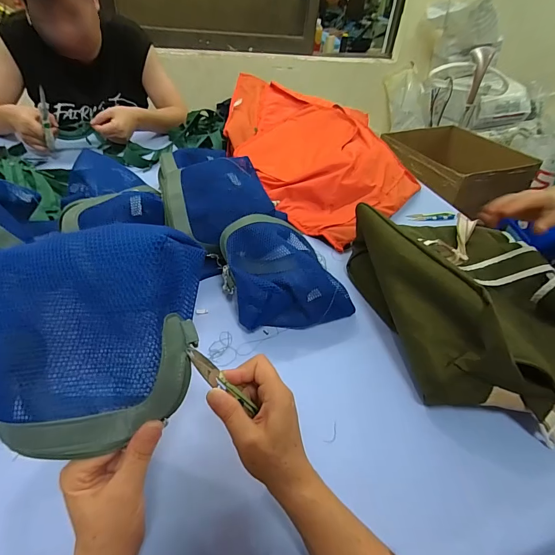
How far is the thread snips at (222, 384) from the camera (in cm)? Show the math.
Edge pixels: (187, 352), (256, 415)
Actual size ≈ 8.4 cm
Apparent size = √((256 - 187)² + (415 - 352)²) = 93 px
Focal length ≈ 350 px
Depth = focal length · actual size / apparent size = 350 · 8.4 / 93 = 31.6 cm
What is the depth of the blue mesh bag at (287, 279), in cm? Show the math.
Edge pixels: (224, 286), (343, 286)
Actual size ≈ 18.7 cm
Apparent size = 343 - 224 = 119 px
Depth = focal length · actual size / apparent size = 350 · 18.7 / 119 = 55.0 cm
